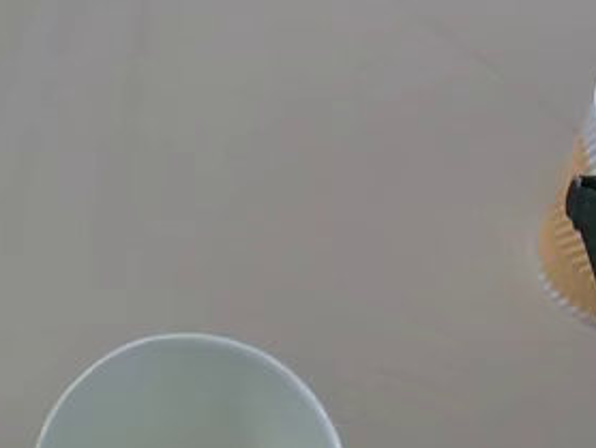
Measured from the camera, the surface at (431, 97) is 0.39 meters away.
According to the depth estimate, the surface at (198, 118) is 0.36 meters from the camera.
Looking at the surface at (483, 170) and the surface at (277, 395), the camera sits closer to the surface at (277, 395).
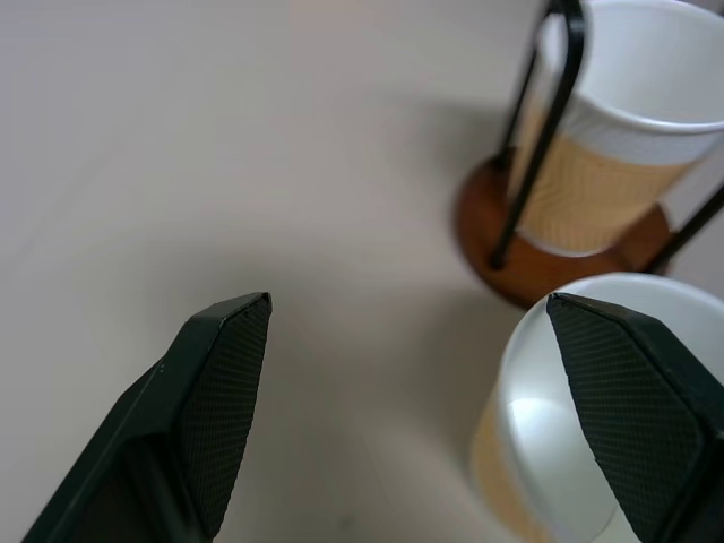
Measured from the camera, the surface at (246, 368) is 0.09 meters away.
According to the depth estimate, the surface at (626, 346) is 0.07 meters from the camera.
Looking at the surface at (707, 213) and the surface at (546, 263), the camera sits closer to the surface at (707, 213).
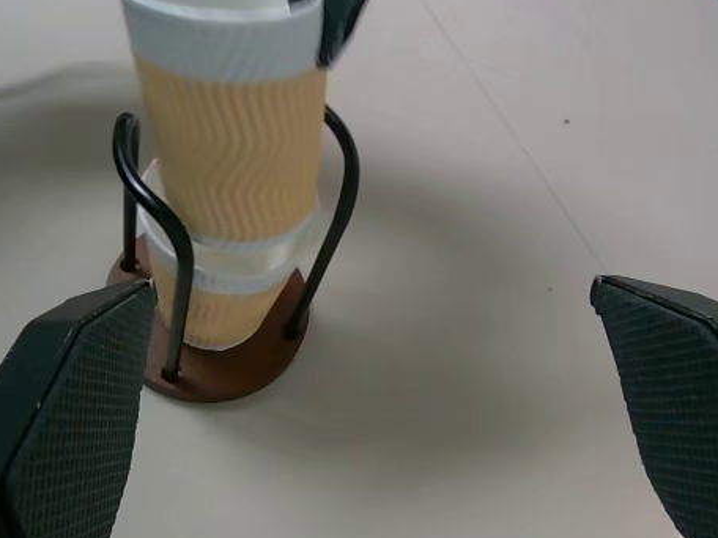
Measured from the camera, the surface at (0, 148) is 0.33 meters away.
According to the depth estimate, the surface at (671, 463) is 0.09 meters from the camera.
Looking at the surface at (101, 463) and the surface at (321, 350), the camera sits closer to the surface at (101, 463).
